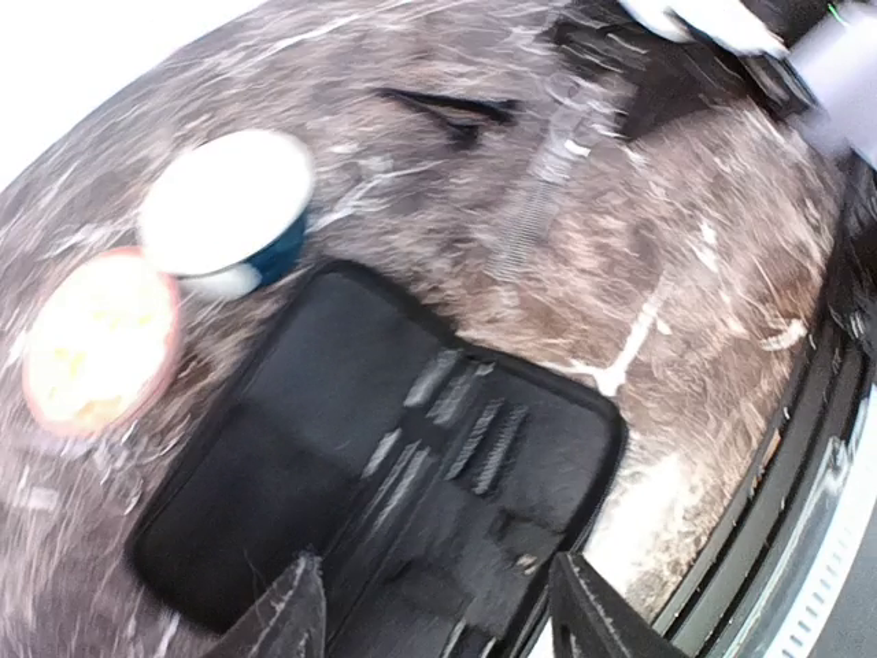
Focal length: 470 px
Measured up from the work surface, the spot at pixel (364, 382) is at 2.3 cm.
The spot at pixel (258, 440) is 3.7 cm above the work surface.
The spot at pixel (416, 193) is 0.0 cm above the work surface.
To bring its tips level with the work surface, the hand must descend 15.6 cm.
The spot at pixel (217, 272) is 5.9 cm above the work surface.
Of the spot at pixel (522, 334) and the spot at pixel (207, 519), the spot at pixel (522, 334) is lower.
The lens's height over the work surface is 26.3 cm.
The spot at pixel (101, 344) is 5.7 cm above the work surface.
